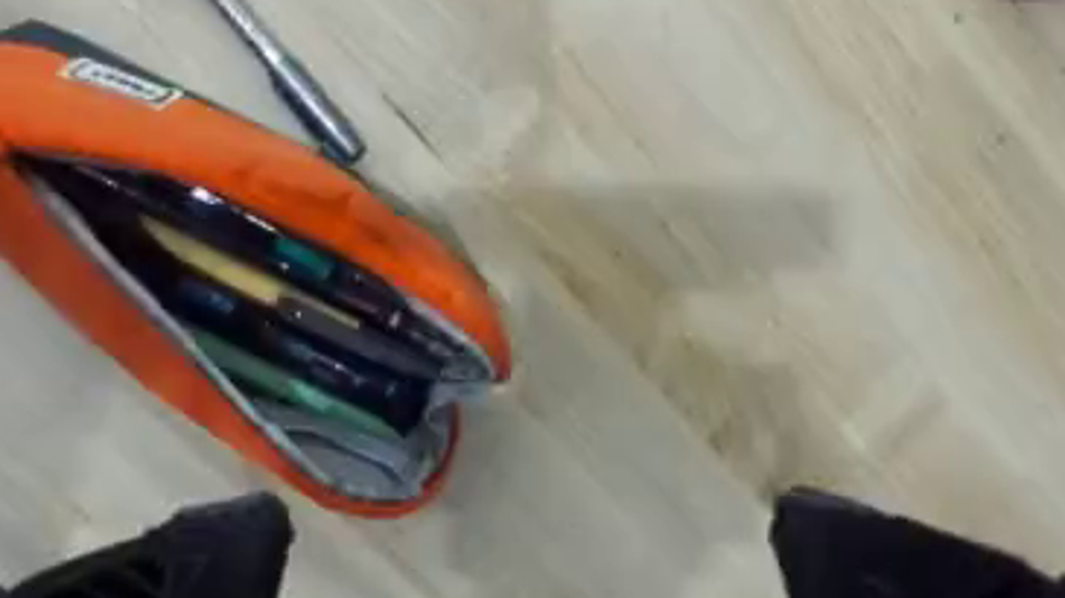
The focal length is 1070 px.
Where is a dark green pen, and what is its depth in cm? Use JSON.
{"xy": [293, 374], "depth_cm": 41.1}
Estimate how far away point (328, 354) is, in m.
0.407
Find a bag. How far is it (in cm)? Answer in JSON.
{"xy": [208, 258], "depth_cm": 39.4}
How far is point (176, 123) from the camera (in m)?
0.353
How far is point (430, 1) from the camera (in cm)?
41.6
